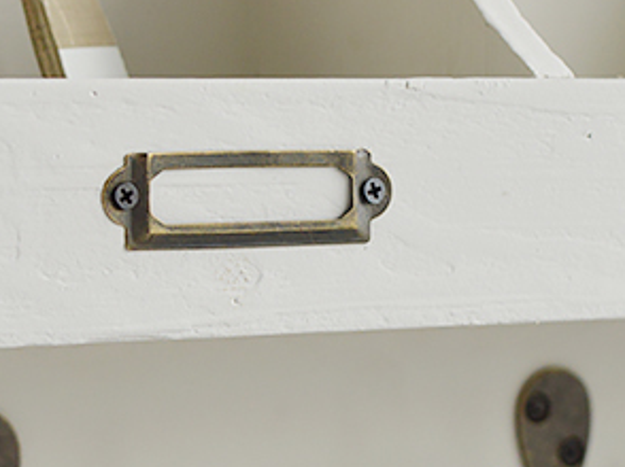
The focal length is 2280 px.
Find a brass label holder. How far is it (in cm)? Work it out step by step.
Position in the image: (249, 232)
Opposite edges: (105, 204), (392, 198)
Span in the image = √((392 - 105)² + (204 - 198)²) = 287 px
Real span ≈ 5.2 cm
Depth = focal length · real span / span in the image = 2280 · 5.2 / 287 = 41.3 cm
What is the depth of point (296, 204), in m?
0.416
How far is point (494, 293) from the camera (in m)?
0.428
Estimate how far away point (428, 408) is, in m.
0.578
